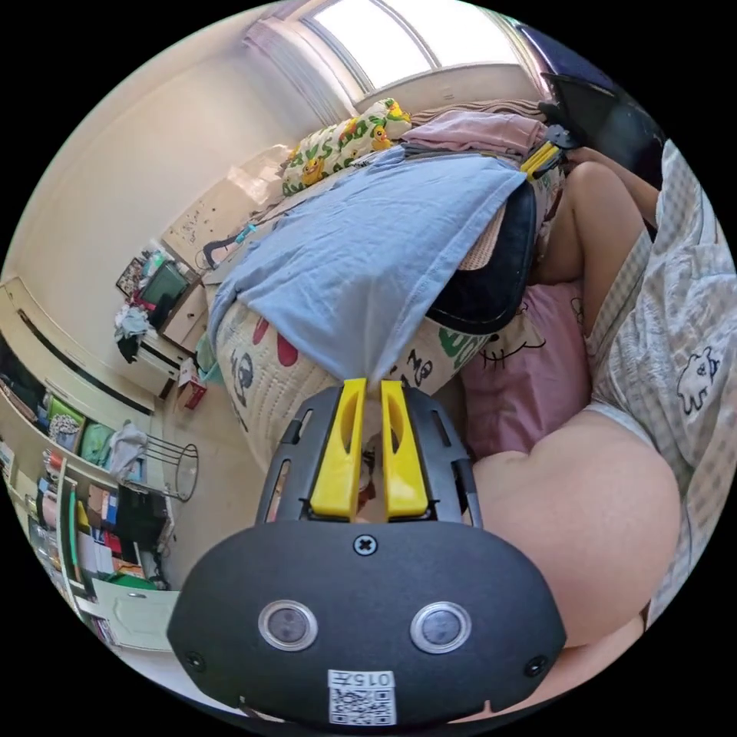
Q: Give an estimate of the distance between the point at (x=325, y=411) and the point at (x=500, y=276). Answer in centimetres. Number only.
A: 21.3
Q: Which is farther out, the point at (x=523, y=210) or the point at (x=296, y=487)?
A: point at (x=523, y=210)
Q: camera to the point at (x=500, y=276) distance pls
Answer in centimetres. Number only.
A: 18.4
